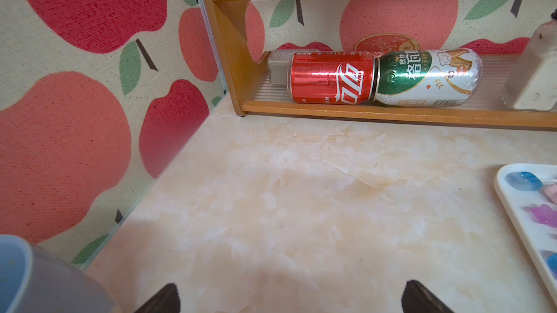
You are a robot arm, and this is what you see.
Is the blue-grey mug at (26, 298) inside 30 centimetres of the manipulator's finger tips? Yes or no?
Yes

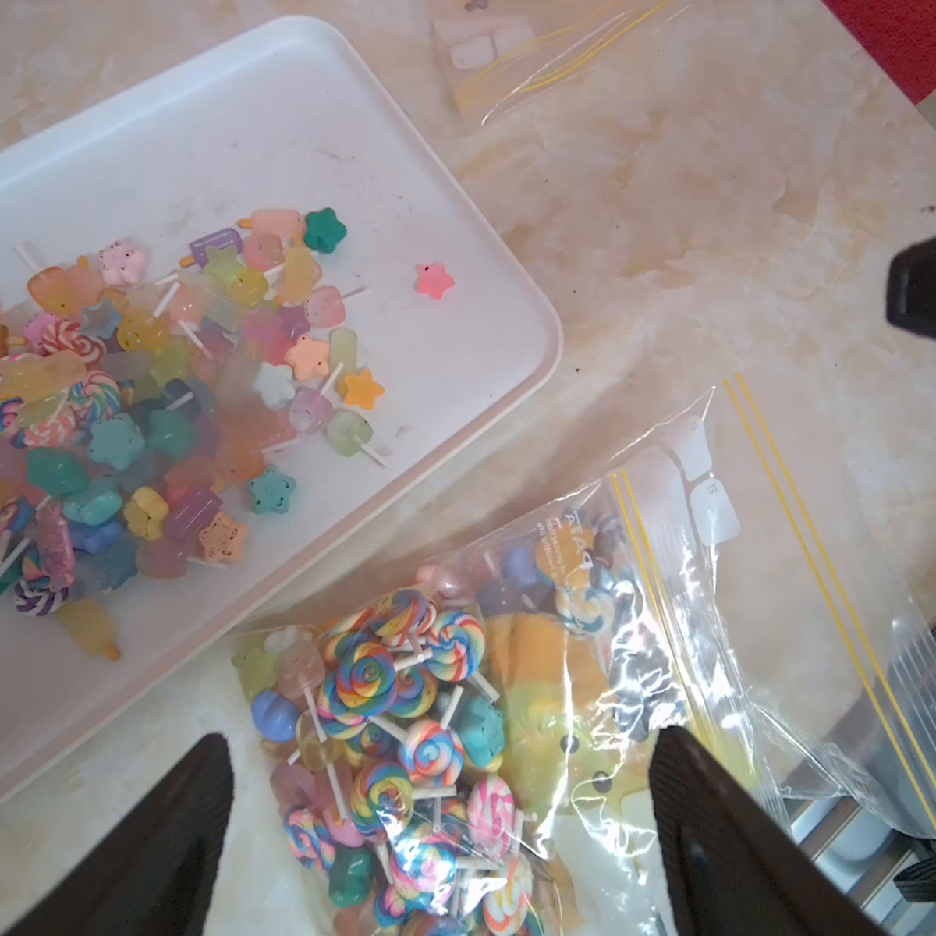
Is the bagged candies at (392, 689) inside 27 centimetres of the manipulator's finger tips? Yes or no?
Yes

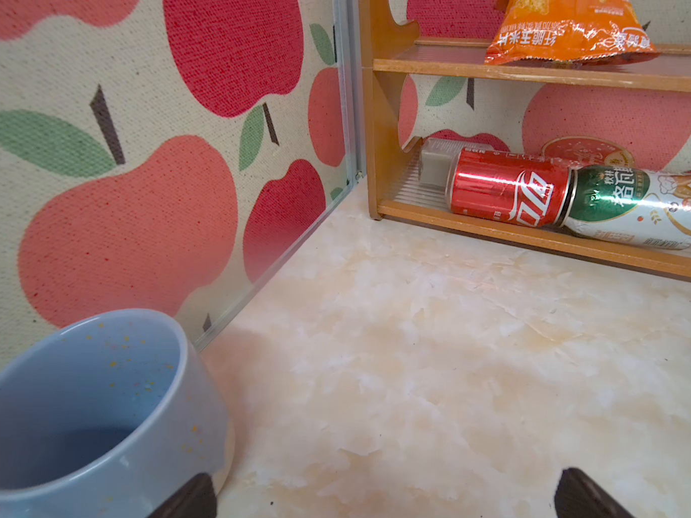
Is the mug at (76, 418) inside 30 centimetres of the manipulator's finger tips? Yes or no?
Yes

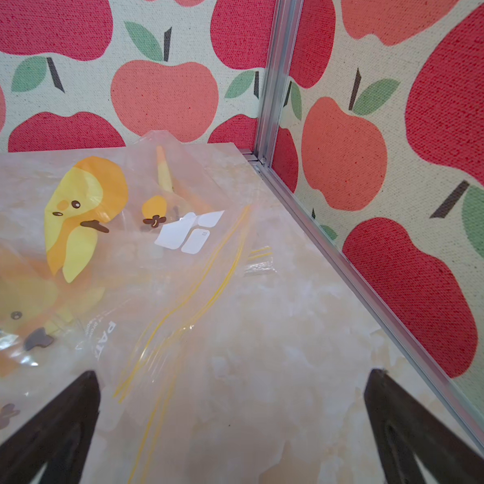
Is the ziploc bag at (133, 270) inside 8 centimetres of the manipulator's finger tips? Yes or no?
No

